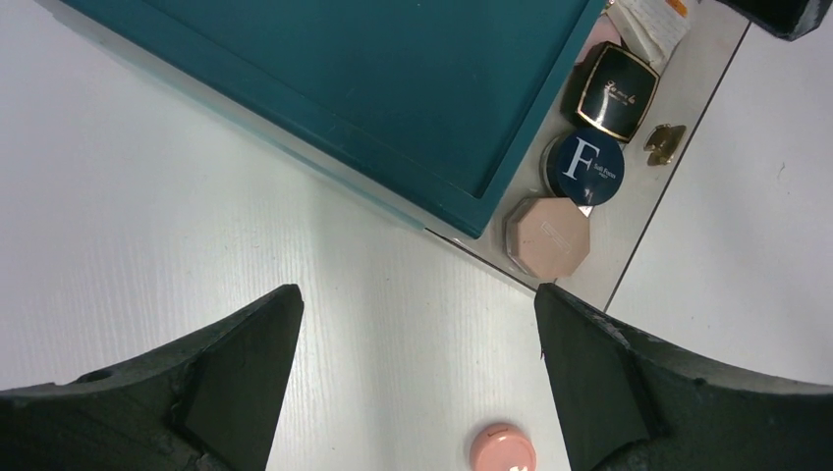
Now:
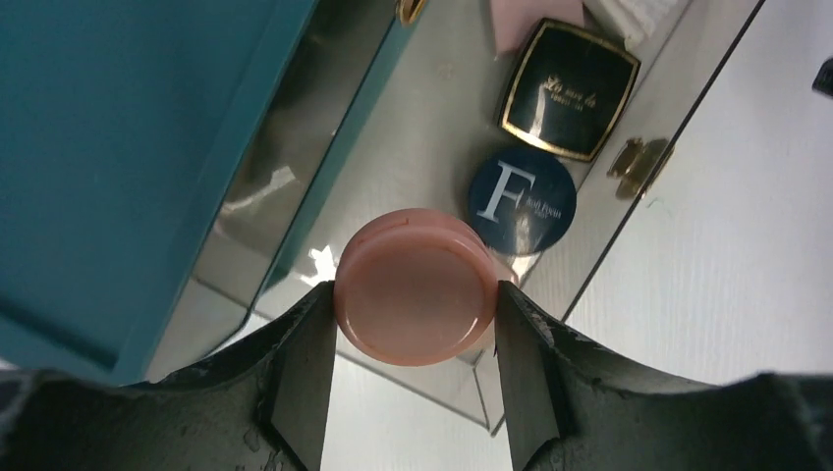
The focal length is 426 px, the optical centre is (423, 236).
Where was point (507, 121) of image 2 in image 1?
[580, 109]
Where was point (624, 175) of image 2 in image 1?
[659, 148]
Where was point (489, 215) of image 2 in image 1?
[570, 174]
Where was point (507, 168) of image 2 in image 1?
[582, 141]
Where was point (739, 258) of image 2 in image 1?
[712, 217]
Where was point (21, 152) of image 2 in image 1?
[425, 55]
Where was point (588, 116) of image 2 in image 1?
[630, 110]
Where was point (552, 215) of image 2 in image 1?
[610, 176]
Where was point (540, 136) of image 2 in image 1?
[602, 122]
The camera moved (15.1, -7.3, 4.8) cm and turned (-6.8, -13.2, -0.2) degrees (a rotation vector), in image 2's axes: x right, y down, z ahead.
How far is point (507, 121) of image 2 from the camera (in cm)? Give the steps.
Match in image 1: (580, 109)
Lens distortion: small
Without the rotation = (580, 109) rotated by (6.8, 13.2, 0.2) degrees = (716, 32)
Shift in x = 716 - 507 = 209 px
Pixels from centre = 716 - 423 = 293 px
Depth = (focal length * move right - pixels from centre * move ahead) / shift = (426 * 15.1 - 293 * 4.8) / 209 = (6432.6 - 1406.4) / 209 = 5026.2 / 209 = 24.0 cm
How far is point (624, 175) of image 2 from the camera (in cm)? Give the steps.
Match in image 1: (659, 148)
Lens distortion: small
Without the rotation = (659, 148) rotated by (6.8, 13.2, 0.2) degrees = (822, 73)
Shift in x = 822 - 624 = 198 px
Pixels from centre = 822 - 423 = 399 px
Depth = (focal length * move right - pixels from centre * move ahead) / shift = (426 * 15.1 - 399 * 4.8) / 198 = (6432.6 - 1915.2) / 198 = 4517.4 / 198 = 22.8 cm
